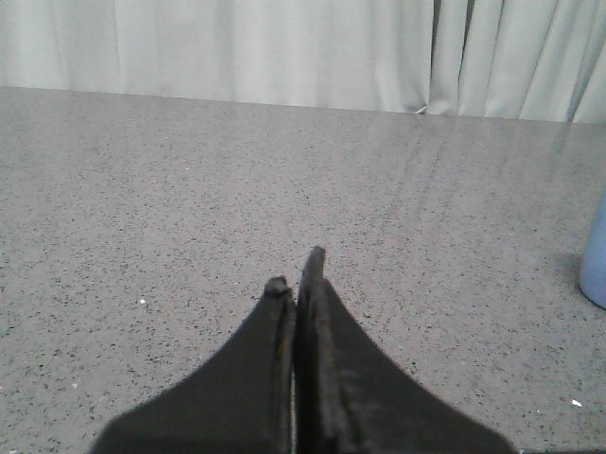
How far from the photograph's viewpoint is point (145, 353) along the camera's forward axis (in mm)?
310

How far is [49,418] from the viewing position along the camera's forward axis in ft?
0.865

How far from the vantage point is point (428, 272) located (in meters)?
0.415

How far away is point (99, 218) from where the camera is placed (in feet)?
1.460

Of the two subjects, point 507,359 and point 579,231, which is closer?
point 507,359

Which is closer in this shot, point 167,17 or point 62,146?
point 62,146

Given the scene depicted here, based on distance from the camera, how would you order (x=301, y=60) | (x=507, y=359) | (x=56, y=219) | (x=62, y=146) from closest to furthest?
1. (x=507, y=359)
2. (x=56, y=219)
3. (x=62, y=146)
4. (x=301, y=60)

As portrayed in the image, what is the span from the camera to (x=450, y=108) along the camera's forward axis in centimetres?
84.1

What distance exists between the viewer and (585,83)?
847 millimetres

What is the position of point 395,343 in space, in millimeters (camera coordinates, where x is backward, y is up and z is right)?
(-337, -100, 66)

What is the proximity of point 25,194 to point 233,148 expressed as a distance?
0.251 m

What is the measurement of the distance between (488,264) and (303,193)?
207 millimetres

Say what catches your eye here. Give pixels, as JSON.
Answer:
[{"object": "blue cup", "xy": [596, 266]}]

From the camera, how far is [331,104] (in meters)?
0.823

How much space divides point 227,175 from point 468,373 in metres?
0.343

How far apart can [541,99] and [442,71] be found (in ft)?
0.663

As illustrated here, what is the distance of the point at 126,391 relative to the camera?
0.283 m

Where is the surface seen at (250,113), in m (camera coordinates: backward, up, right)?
(-0.757, 0.152, -0.087)
